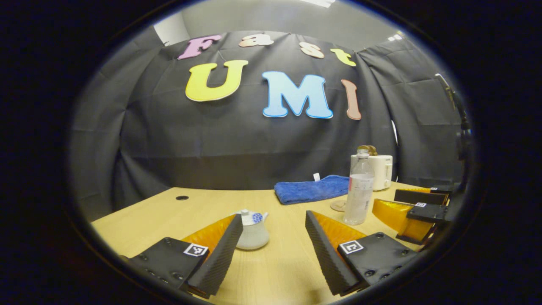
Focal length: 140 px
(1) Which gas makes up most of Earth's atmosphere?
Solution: Nitrogen makes up most of Earth's atmosphere.
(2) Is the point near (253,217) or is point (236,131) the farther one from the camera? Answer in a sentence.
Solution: Of the point near (253,217) and point (236,131), the one farther from the camera is point (236,131).
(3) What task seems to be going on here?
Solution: Handling tabletop objects with a gripper
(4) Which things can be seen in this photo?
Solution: Gripper fingers, table, clear bottle, blue cloth, small whitish container, colourful letters, dark backdrop
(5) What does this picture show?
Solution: A fisheye view shows a gripper's fingers over a light wooden table with several objects, in front of a dark cloth backdrop with colourful letters.
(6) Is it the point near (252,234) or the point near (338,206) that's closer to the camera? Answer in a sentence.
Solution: Out of the point near (252,234) and the point near (338,206), closest to the camera is the point near (252,234).
